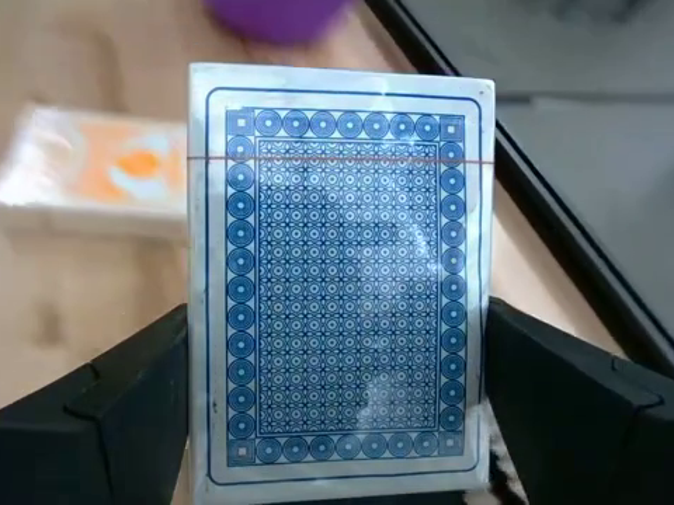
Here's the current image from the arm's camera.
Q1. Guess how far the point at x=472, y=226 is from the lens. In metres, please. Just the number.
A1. 0.102

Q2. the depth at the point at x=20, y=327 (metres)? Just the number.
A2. 0.183

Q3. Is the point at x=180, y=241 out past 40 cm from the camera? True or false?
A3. False

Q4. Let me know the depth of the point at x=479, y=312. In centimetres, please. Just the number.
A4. 10.2

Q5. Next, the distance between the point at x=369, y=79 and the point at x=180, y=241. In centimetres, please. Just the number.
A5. 16.1

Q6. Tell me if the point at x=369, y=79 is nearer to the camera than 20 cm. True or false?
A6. True

